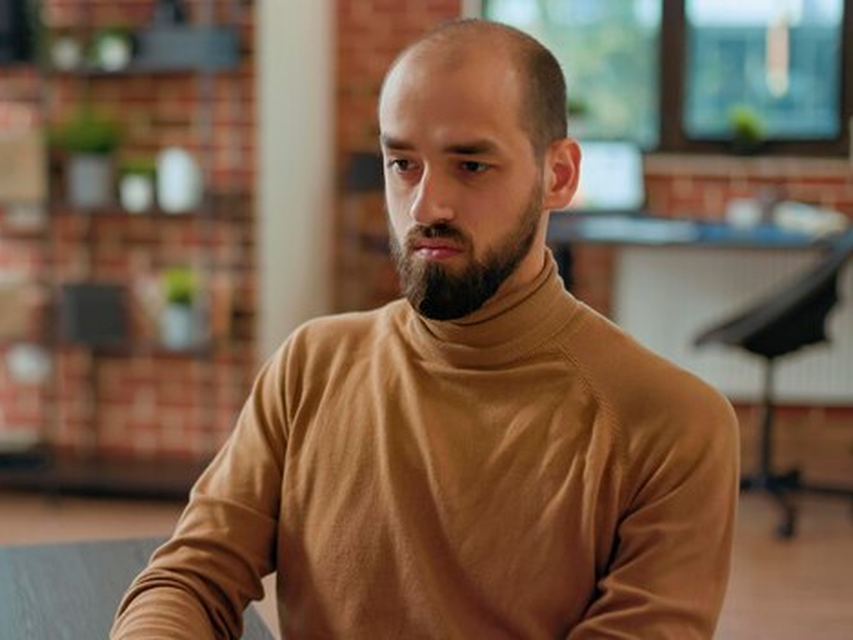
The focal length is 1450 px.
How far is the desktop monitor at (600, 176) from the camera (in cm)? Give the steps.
Edges: (566, 208), (642, 207)
Actual size ~ 27.8 cm
Apparent size = sqrt((642 - 566)**2 + (208 - 207)**2) = 76 px
Distance = focal length * actual size / apparent size = 1450 * 27.8 / 76 = 530.4 cm
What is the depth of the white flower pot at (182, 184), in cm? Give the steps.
Edges: (179, 147), (179, 213)
Actual size ~ 21.1 cm
Apparent size = 213 - 147 = 66 px
Distance = focal length * actual size / apparent size = 1450 * 21.1 / 66 = 463.6 cm
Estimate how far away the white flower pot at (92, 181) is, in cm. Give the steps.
Edges: (89, 153), (89, 209)
Actual size ~ 18.0 cm
Apparent size = 209 - 153 = 56 px
Distance = focal length * actual size / apparent size = 1450 * 18.0 / 56 = 466.1 cm
